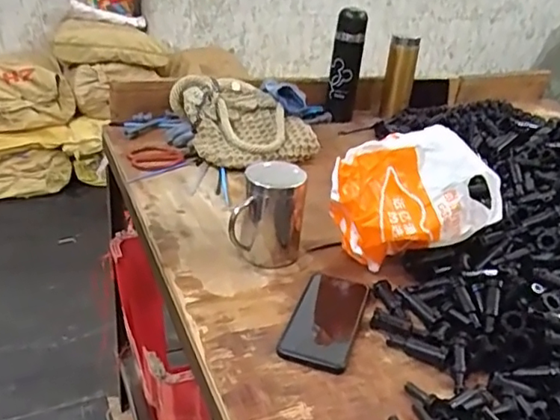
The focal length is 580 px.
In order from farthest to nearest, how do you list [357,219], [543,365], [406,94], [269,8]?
[269,8], [406,94], [357,219], [543,365]

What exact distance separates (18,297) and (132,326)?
0.779 metres

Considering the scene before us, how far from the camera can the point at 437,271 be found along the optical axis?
748 mm

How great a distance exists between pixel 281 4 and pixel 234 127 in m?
1.698

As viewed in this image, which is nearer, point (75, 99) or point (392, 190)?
point (392, 190)

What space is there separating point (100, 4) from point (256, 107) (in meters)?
1.599

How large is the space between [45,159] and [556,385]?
2033mm

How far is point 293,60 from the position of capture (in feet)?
8.608

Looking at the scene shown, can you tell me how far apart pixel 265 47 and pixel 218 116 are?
187.1 centimetres

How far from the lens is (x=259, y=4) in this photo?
2541 millimetres

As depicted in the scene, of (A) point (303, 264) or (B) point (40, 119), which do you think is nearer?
(A) point (303, 264)

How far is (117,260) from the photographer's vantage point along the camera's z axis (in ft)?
3.617

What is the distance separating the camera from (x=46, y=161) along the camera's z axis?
2212mm

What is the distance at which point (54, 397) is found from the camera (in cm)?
142.3

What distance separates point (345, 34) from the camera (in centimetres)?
114.7

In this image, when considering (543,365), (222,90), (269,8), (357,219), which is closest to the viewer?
(543,365)

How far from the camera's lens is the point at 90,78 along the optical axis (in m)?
2.211

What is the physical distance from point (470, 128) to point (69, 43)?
1.580 metres

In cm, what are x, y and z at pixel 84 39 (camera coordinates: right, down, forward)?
(-69.5, -60.6, 206.2)

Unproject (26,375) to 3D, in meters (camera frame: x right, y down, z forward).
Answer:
(-0.642, 0.419, 1.469)

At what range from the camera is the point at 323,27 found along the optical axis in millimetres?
2605

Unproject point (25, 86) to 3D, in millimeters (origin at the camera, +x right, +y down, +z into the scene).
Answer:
(-917, -445, 2086)

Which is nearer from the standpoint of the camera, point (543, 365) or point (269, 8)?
point (543, 365)
